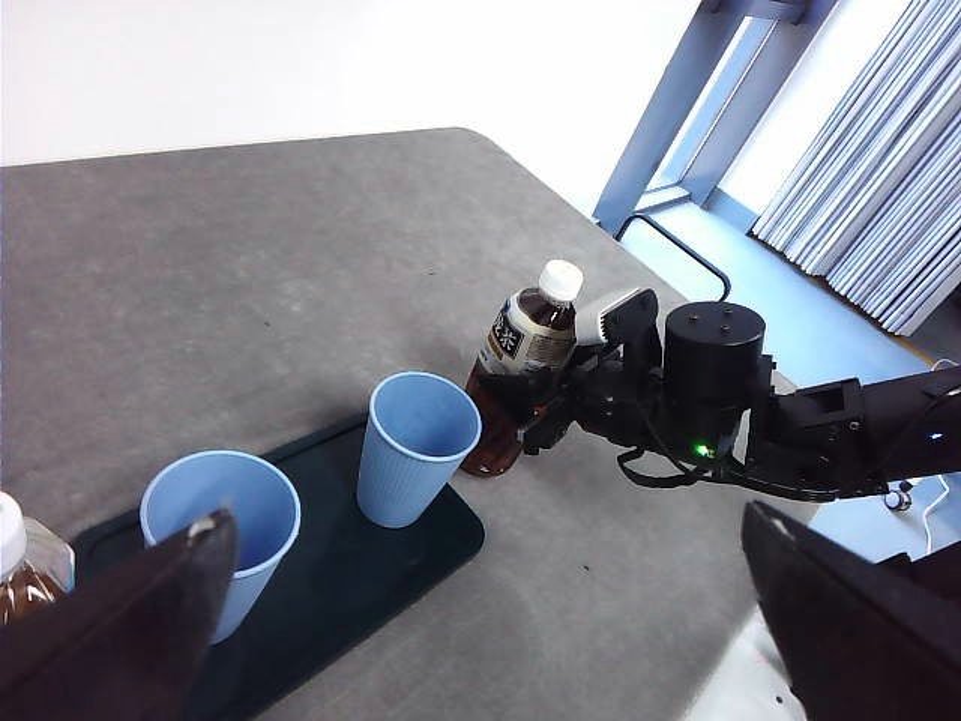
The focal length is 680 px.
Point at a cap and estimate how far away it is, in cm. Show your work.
Location: (562, 278)
Opposite edges: (542, 272), (578, 290)
Span in the image = √((578 − 542)² + (290 − 272)²) = 40 px
Actual span ≈ 3.1 cm
Depth = focal length × actual span ÷ span in the image = 680 × 3.1 ÷ 40 = 52.7 cm
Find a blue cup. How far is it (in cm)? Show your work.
Location: (425, 421)
Opposite edges: (409, 523), (431, 374)
Span in the image = √((431 − 409)² + (523 − 374)²) = 151 px
Actual span ≈ 12.2 cm
Depth = focal length × actual span ÷ span in the image = 680 × 12.2 ÷ 151 = 54.9 cm
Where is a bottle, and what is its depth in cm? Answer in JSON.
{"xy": [529, 338], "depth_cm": 53.1}
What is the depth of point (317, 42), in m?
0.865
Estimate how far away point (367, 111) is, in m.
1.016
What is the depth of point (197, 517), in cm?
42.3
